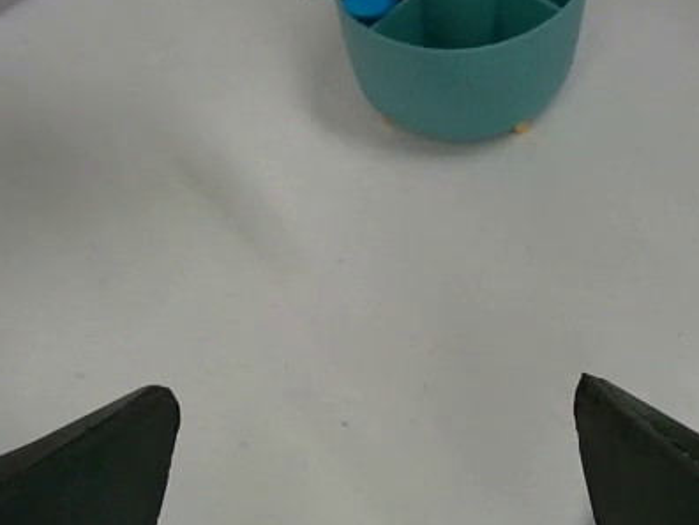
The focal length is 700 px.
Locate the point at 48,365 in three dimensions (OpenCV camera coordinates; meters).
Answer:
(-0.181, 0.062, 0.430)

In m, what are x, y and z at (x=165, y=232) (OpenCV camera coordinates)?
(-0.119, -0.019, 0.464)

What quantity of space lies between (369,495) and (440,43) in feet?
0.867

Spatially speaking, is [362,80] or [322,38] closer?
[362,80]

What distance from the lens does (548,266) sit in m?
0.405

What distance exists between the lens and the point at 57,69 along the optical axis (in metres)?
0.556

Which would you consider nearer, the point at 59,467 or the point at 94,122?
the point at 59,467

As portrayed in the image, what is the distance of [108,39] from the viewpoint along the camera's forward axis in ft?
1.847

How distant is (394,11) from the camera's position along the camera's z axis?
15.27 inches

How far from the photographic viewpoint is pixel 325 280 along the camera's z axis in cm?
42.6

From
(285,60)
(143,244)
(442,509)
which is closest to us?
(442,509)

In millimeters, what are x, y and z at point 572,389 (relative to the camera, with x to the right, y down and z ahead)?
(121, 68, 366)

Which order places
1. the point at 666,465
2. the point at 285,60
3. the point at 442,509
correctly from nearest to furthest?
the point at 666,465
the point at 442,509
the point at 285,60

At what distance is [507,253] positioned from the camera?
41.3 centimetres

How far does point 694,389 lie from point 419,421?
5.81 inches

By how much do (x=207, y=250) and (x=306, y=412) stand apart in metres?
0.129

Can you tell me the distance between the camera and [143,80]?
53.5 centimetres

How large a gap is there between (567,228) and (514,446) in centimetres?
13.7

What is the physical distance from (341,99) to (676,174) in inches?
8.93

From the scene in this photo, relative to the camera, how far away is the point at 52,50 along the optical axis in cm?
56.8

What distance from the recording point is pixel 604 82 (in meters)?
0.463

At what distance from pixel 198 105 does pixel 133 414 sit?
0.414 m

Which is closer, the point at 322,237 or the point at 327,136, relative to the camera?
the point at 322,237
